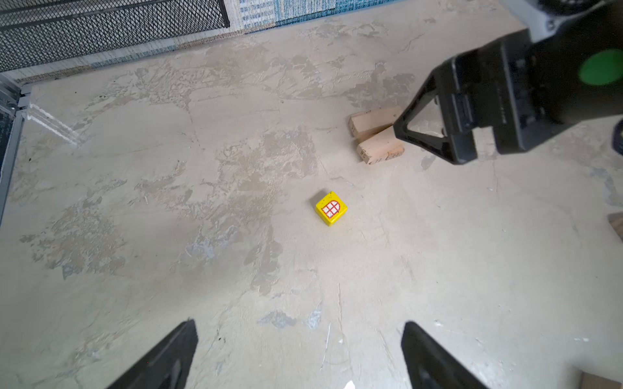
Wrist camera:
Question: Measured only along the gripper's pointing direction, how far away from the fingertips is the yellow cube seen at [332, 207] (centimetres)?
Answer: 16.8 cm

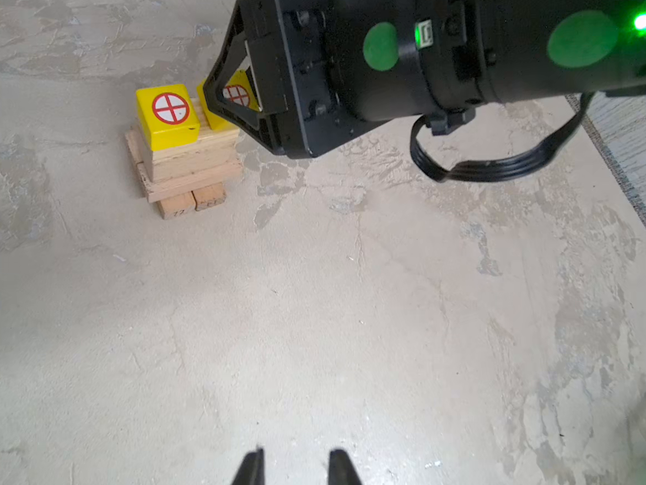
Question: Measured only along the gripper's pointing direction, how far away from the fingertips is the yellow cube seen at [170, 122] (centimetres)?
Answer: 15.7 cm

